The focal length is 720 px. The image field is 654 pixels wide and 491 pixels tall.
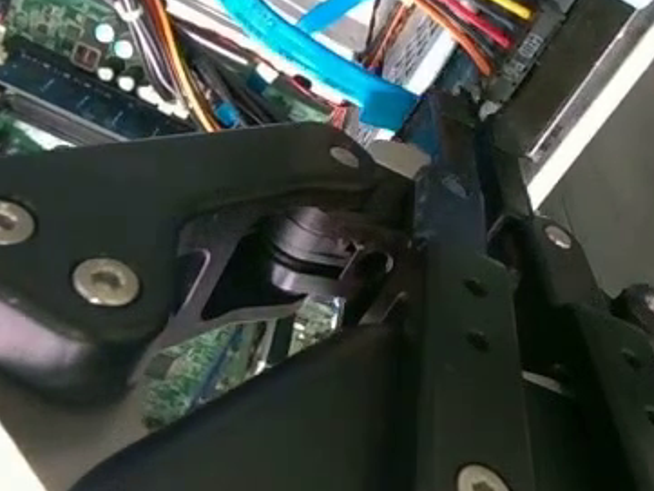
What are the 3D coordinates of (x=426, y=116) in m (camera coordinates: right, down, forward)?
(0.020, -0.026, 0.141)

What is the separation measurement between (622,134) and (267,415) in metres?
0.236

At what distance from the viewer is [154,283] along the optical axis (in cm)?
7.6

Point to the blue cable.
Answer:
[240,4]

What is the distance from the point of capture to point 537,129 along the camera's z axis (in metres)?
0.167

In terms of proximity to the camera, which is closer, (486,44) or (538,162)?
(486,44)

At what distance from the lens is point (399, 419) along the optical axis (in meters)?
0.074

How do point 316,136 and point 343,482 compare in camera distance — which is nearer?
point 343,482

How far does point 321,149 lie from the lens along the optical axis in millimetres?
110

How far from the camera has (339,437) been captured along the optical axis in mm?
72

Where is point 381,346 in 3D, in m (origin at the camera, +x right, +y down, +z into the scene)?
(0.006, 0.012, 0.085)

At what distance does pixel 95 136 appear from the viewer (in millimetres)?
311

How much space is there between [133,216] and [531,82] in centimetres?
10.9

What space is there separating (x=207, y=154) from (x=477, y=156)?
0.064 m

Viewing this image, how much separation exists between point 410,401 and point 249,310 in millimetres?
40

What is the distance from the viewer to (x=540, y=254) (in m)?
0.116

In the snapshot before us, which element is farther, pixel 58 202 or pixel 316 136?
pixel 316 136

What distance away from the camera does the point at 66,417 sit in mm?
71
